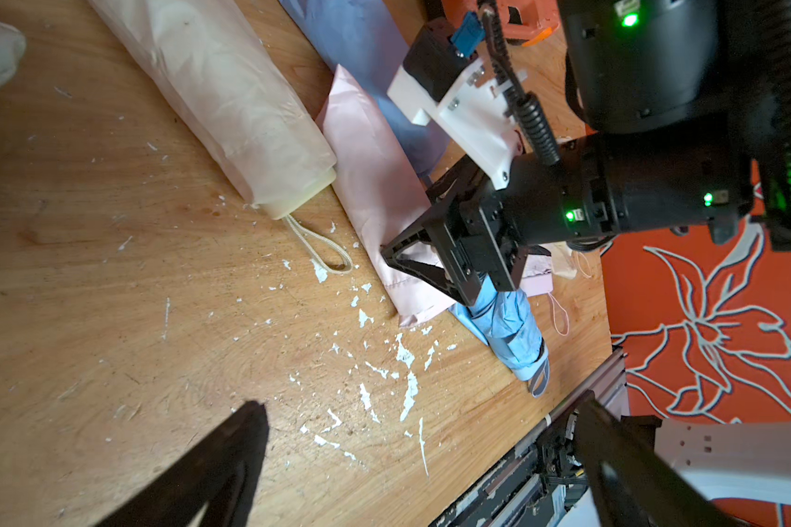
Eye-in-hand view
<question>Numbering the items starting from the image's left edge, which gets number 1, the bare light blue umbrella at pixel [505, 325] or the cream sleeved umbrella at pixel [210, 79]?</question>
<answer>The cream sleeved umbrella</answer>
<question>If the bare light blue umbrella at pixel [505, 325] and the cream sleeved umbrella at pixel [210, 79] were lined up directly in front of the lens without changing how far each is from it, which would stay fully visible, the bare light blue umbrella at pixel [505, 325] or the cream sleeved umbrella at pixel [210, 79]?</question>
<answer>The cream sleeved umbrella</answer>
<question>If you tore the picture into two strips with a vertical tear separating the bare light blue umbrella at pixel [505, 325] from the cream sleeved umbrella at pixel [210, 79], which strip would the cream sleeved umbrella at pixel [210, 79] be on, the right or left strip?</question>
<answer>Left</answer>
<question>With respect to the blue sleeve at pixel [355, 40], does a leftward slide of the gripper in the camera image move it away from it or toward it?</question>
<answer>Toward it</answer>
